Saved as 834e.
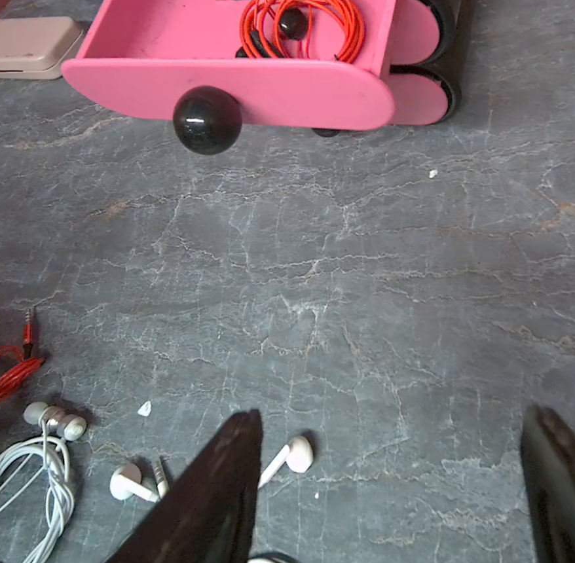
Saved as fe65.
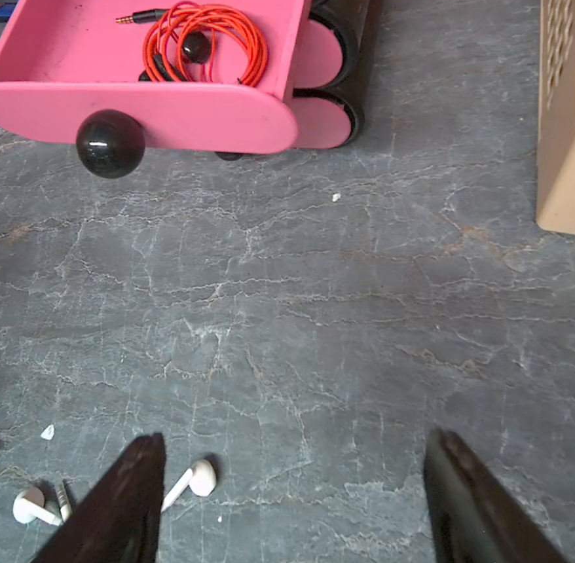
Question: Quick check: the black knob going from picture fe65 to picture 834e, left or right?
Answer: right

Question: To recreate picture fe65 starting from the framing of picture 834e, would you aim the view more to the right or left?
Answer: right

